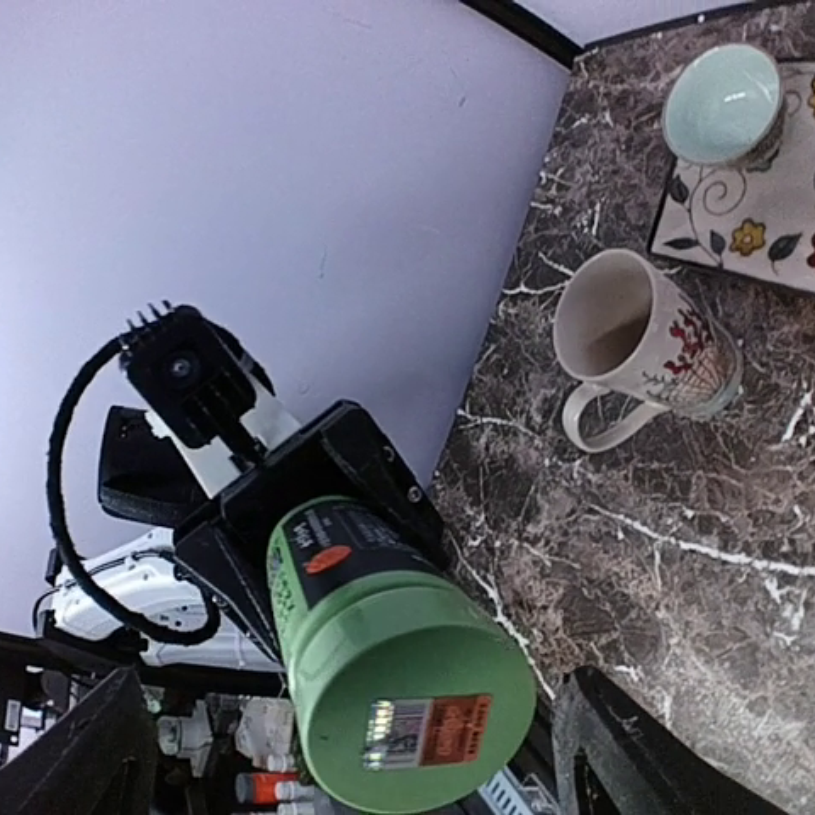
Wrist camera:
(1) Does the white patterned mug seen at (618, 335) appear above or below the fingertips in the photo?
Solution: The white patterned mug seen at (618, 335) appears above the fingertips in the photo.
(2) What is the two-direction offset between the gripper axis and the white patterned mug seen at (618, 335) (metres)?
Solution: Move 0.192 metres right and 0.033 metres down.
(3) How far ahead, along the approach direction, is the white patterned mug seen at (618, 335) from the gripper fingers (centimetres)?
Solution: About 31.5 centimetres, forward only.
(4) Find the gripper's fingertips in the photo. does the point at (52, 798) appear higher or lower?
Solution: In the photo, the point at (52, 798) appears lower than the gripper's fingertips.
